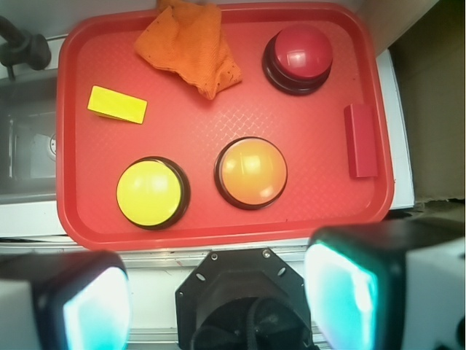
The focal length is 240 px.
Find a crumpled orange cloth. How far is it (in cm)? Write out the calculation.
Pixel: (191, 44)
Edges: (155, 19), (240, 69)
Size in pixels = √((240 - 155)² + (69 - 19)²) = 99 px
Actual size ≈ 12.0 cm
Distance from the camera = focal length × actual size / size in pixels = 240 × 12.0 / 99 = 29.1 cm
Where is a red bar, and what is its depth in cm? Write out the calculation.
Pixel: (360, 141)
Edges: (358, 104), (364, 177)
Size in pixels = √((364 - 358)² + (177 - 104)²) = 73 px
Actual size ≈ 9.1 cm
Distance from the camera = focal length × actual size / size in pixels = 240 × 9.1 / 73 = 29.9 cm
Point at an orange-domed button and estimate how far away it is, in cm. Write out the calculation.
Pixel: (251, 171)
Edges: (215, 173), (287, 173)
Size in pixels = 287 - 215 = 72 px
Actual size ≈ 8.2 cm
Distance from the camera = focal length × actual size / size in pixels = 240 × 8.2 / 72 = 27.3 cm
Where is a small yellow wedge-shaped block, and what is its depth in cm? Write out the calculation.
Pixel: (117, 104)
Edges: (90, 98), (144, 113)
Size in pixels = √((144 - 90)² + (113 - 98)²) = 56 px
Actual size ≈ 6.4 cm
Distance from the camera = focal length × actual size / size in pixels = 240 × 6.4 / 56 = 27.4 cm
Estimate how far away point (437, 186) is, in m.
0.280
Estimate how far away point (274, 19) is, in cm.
30.9
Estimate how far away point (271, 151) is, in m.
0.270
